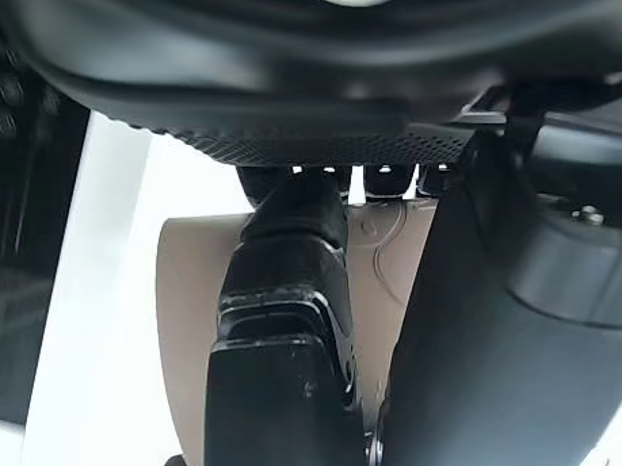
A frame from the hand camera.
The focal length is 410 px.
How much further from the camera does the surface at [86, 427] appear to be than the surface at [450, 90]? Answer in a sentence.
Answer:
From the viewpoint, the surface at [86, 427] is farther than the surface at [450, 90] by approximately 25 cm.
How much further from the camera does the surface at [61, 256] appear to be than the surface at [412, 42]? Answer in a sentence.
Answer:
From the viewpoint, the surface at [61, 256] is farther than the surface at [412, 42] by approximately 23 cm.
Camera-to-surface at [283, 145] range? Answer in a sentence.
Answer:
The depth of the surface at [283, 145] is 9 cm.
